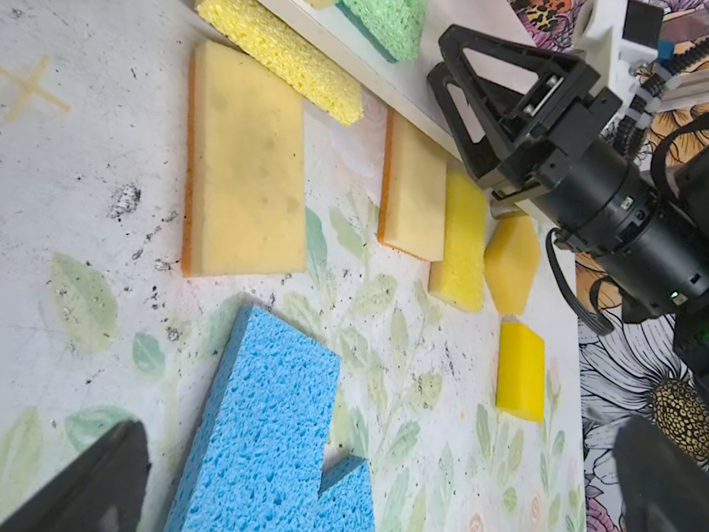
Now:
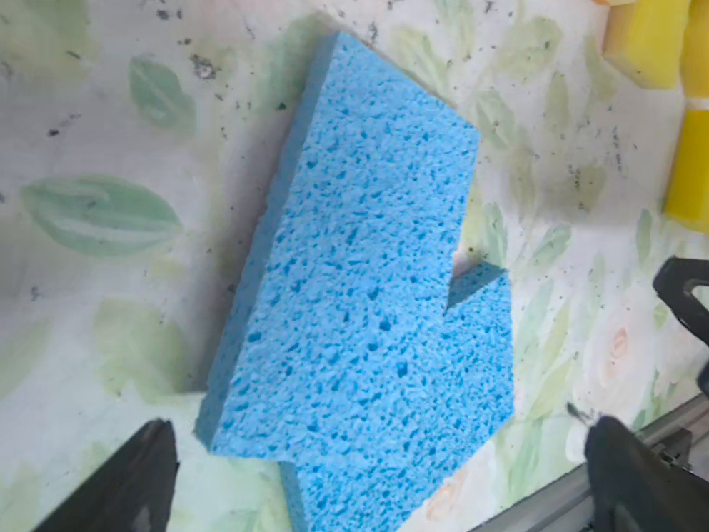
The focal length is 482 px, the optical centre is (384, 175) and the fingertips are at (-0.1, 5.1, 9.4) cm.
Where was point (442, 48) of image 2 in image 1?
[316, 303]
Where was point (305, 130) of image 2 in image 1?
[231, 368]
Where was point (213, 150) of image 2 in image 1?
[173, 384]
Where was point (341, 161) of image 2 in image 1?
[252, 386]
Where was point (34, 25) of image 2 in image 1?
[90, 321]
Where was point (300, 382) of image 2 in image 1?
out of view
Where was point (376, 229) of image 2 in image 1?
[273, 430]
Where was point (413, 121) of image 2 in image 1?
[296, 355]
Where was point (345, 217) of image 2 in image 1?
[253, 423]
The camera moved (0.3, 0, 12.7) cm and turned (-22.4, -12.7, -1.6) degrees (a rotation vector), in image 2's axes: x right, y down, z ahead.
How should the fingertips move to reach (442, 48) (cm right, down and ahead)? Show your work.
Match in image 1: (316, 303)
Lens distortion: small, but non-square pixels can throw off triangulation
Estimated depth ~ 20.1 cm
Right of the camera ~ 2.4 cm
Down from the camera ~ -4.9 cm
From the fingertips = (right, down, depth) - fingertips = (2.4, -4.9, 20.1) - (-0.1, 5.1, 9.4) = (2.5, -10.0, 10.7) cm
Between the fingers? no
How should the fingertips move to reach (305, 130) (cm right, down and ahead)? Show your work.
Match in image 1: (231, 368)
Lens distortion: small
Corrected for the turn = (231, 368) rotated by (22.4, 12.7, 1.6) degrees = (348, 163)
Parallax in x = 348 - 305 = 43 px
Pixels from centre = 348 - 384 = -36 px
Depth = (focal length * move right - pixels from centre * move ahead) / parallax = (482 * 0.3 - (-36) * 12.7) / 43 = (144.6 - (-457.2)) / 43 = 601.8 / 43 = 14.0 cm
Right of the camera = (x - centre x) * depth / focal length = (305 - 384) * 14.0 / 482 = -2.3 cm
Down from the camera = (y - centre y) * depth / focal length = (130 - 175) * 14.0 / 482 = -1.3 cm
From the fingertips = (right, down, depth) - fingertips = (-2.3, -1.3, 14.0) - (-0.1, 5.1, 9.4) = (-2.2, -6.4, 4.6) cm
Between the fingers? no
